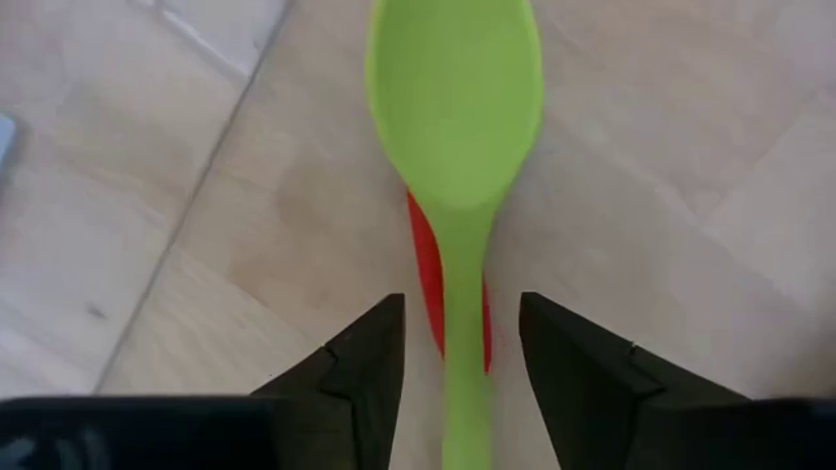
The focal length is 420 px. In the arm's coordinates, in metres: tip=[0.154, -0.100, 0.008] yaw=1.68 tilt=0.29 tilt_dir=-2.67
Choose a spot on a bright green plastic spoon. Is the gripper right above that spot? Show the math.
Bright green plastic spoon: pixel (453, 78)
Going straight down, the gripper lands at: (461, 300)
Error right in the image ~ -0.003 m
Error up in the image ~ 0.058 m
Image right, in the arm's axes = (cos(yaw), sin(yaw)) = (cos(1.68), sin(1.68)) = (-0.109, 0.994)
Image up, in the arm's axes = (-sin(yaw), cos(yaw)) = (-0.994, -0.109)
Move = error right * image right + error up * image up = -0.003 * (-0.109, 0.994) + 0.058 * (-0.994, -0.109) = (-0.057, -0.009) m
Goal = tip + move = (0.154, -0.100) + (-0.057, -0.009) = (0.097, -0.109) m
Distance to move = sqrt((-0.057)**2 + (-0.009)**2) = 0.058 m
Lined up (within 0.02 m)? 0.058 >= 0.02, so no
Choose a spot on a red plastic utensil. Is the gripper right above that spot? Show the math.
Red plastic utensil: pixel (425, 261)
Going straight down, the gripper lands at: (461, 300)
Error right in the image ~ -0.010 m
Error up in the image ~ 0.010 m
Image right, in the arm's axes = (cos(yaw), sin(yaw)) = (cos(1.68), sin(1.68)) = (-0.109, 0.994)
Image up, in the arm's axes = (-sin(yaw), cos(yaw)) = (-0.994, -0.109)
Move = error right * image right + error up * image up = -0.010 * (-0.109, 0.994) + 0.010 * (-0.994, -0.109) = (-0.009, -0.011) m
Goal = tip + move = (0.154, -0.100) + (-0.009, -0.011) = (0.145, -0.111) m
Distance to move = sqrt((-0.009)**2 + (-0.011)**2) = 0.014 m
Lined up (within 0.02 m)? 0.014 < 0.02, so yes
